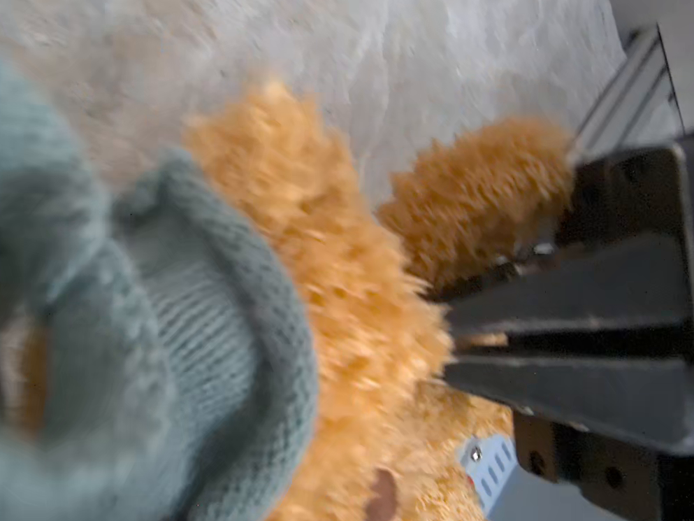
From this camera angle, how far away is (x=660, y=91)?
1.993 feet

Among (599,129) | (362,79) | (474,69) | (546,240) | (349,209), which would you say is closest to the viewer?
(349,209)

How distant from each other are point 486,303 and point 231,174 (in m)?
0.077

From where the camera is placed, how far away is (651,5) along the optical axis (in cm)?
58.9

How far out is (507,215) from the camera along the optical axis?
0.180m

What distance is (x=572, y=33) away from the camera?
49.0 centimetres

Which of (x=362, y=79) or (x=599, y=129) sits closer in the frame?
(x=362, y=79)

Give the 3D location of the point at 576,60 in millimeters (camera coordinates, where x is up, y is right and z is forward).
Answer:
(162, 186, 498)

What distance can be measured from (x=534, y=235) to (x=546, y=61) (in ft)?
1.056

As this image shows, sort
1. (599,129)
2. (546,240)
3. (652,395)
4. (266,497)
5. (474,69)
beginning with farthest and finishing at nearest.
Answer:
(599,129) → (474,69) → (546,240) → (652,395) → (266,497)

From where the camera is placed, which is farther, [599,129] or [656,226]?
[599,129]

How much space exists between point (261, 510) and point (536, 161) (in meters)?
0.142

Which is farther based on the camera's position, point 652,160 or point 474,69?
point 474,69

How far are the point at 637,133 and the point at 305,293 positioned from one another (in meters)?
0.563

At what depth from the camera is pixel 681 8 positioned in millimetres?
581

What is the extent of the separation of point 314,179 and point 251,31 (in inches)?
6.97

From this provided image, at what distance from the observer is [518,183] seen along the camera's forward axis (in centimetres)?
17.8

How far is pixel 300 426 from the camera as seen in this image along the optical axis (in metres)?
0.088

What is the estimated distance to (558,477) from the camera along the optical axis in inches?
7.11

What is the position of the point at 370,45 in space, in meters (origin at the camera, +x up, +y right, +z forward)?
(0.124, 0.009, 0.313)

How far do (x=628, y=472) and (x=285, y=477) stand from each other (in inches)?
4.81

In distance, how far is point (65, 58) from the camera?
0.179 metres

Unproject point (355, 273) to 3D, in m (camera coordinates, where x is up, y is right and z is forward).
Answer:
(-0.003, 0.000, 0.106)
